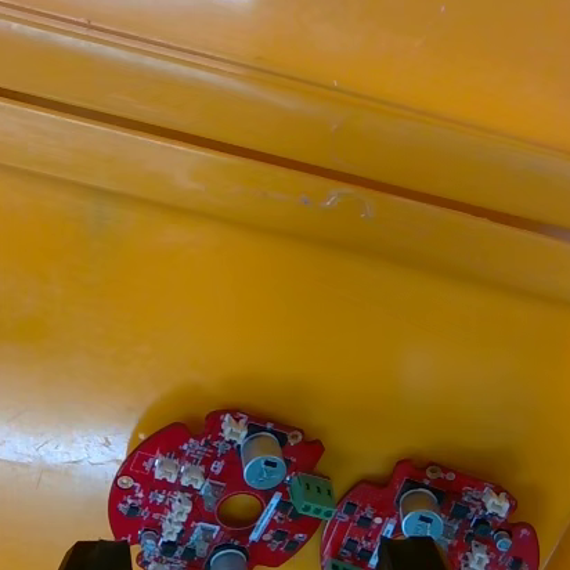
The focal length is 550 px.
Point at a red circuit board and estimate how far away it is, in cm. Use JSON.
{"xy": [139, 498], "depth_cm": 21.8}
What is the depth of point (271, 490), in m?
0.225
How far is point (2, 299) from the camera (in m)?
0.205
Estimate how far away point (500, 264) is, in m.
0.133
